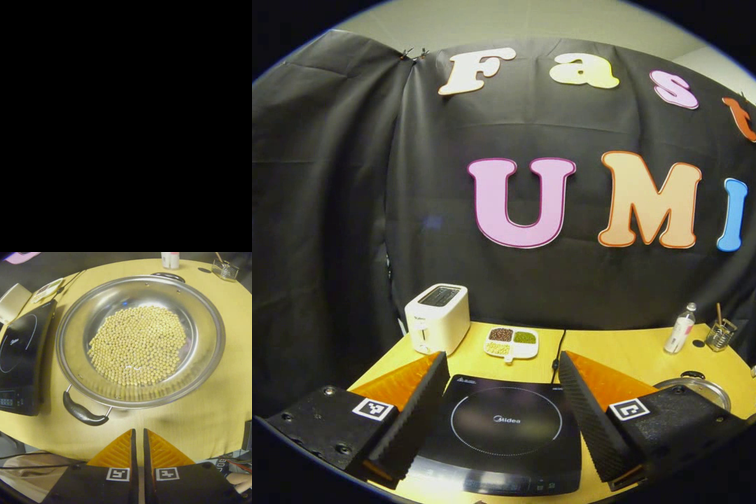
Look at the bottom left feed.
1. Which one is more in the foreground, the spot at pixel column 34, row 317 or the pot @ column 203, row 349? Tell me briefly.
The pot @ column 203, row 349, I think.
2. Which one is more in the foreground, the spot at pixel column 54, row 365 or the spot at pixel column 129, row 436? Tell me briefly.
The spot at pixel column 129, row 436, I think.
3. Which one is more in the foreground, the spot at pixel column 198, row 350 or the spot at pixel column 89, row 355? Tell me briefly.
The spot at pixel column 198, row 350, I think.
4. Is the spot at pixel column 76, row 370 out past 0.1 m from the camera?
yes
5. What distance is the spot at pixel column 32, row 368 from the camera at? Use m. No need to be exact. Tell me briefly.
Close to 0.25 m.
